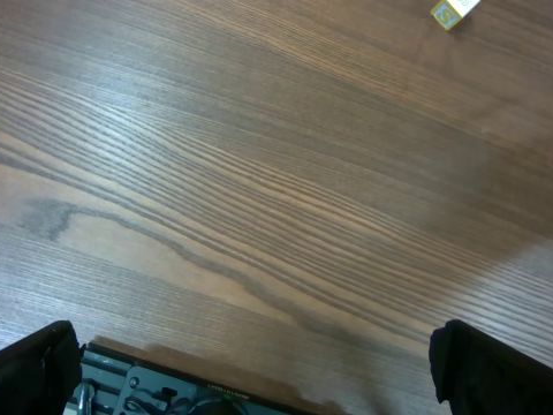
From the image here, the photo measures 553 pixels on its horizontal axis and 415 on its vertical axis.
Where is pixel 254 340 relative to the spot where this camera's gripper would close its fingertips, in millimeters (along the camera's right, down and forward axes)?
(-20, 109, 305)

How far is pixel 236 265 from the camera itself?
399 millimetres

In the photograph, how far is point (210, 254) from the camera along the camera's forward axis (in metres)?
0.396

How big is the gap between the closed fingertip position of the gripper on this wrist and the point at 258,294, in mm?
312

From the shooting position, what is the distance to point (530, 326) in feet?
1.438

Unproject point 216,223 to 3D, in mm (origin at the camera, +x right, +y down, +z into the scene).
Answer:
(-65, 17, 398)

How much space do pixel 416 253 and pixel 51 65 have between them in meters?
0.443

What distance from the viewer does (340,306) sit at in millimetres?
412

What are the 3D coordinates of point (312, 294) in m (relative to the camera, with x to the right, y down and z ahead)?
(0.039, 0.095, 0.409)

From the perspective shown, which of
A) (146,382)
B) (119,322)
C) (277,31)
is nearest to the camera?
(146,382)

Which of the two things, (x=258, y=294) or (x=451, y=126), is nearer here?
(x=258, y=294)

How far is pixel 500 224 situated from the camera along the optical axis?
1.433 feet

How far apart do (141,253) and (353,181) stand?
24.1cm

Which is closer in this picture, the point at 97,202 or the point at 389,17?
the point at 97,202

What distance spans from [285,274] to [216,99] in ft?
0.666

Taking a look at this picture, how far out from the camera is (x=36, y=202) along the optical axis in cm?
37.6

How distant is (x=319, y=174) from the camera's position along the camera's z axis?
0.412 meters

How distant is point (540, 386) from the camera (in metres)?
0.065

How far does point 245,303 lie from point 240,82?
9.39 inches

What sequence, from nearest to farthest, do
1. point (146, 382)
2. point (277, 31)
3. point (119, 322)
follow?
point (146, 382) → point (119, 322) → point (277, 31)

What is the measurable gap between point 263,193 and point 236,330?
149mm

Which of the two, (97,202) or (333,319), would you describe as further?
(333,319)

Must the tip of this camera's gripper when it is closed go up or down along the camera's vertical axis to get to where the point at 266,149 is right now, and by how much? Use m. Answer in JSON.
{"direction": "up", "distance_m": 0.097}

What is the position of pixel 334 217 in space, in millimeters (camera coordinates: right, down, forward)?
(63, 11, 413)

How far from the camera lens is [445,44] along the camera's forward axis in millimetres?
434

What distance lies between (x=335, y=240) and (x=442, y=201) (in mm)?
131

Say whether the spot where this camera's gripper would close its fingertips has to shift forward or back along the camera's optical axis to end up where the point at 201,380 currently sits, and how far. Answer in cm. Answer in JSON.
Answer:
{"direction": "forward", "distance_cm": 26.9}
